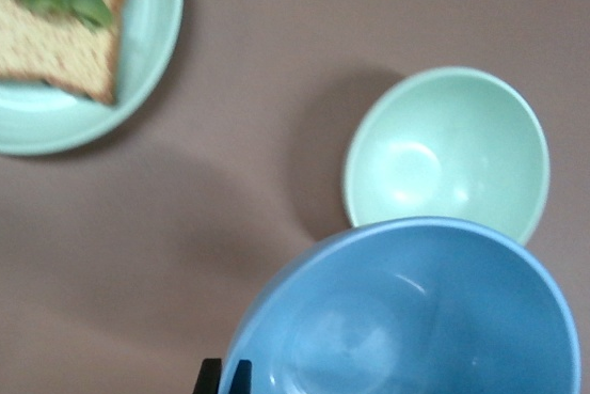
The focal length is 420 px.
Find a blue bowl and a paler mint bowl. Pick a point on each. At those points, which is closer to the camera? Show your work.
Blue bowl: at (419, 355), depth ≈ 18.0 cm
Paler mint bowl: at (449, 153), depth ≈ 29.6 cm
Depths: 18.0 < 29.6
Answer: blue bowl
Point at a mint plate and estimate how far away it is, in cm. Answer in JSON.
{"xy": [56, 121], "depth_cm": 26.5}
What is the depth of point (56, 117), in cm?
26.6
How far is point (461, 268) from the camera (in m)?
0.155
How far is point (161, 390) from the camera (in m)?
0.312
